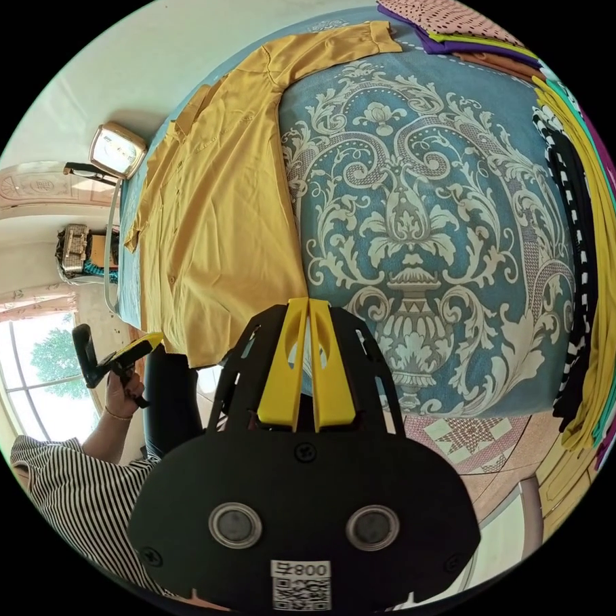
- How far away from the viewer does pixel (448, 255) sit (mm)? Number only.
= 127
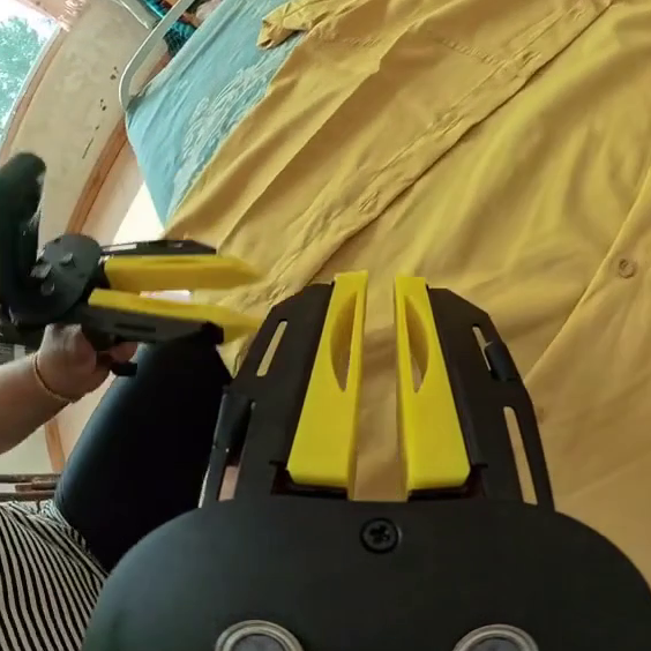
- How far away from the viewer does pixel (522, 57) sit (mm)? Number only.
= 195
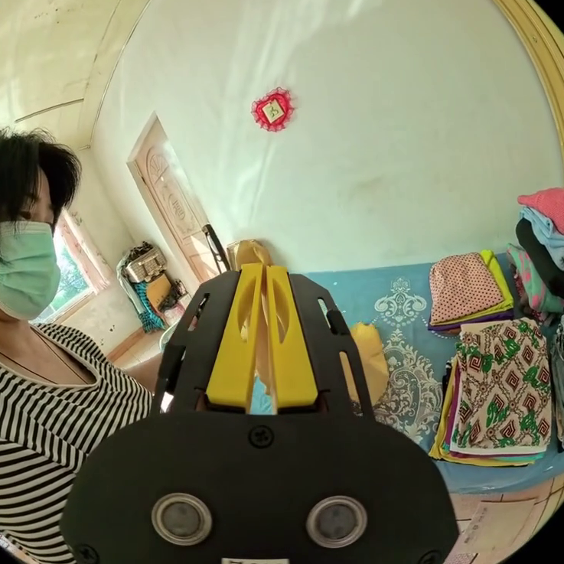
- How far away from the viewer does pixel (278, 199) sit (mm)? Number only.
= 1274
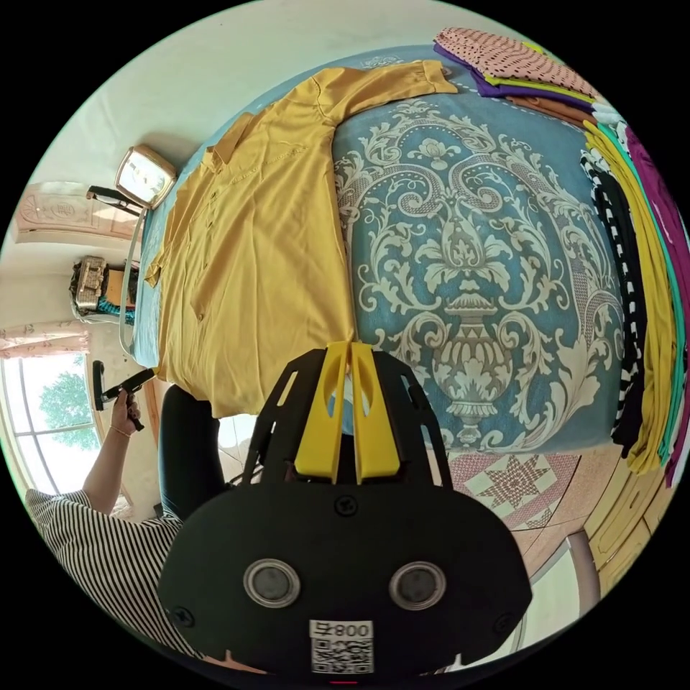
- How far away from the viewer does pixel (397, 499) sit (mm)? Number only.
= 46
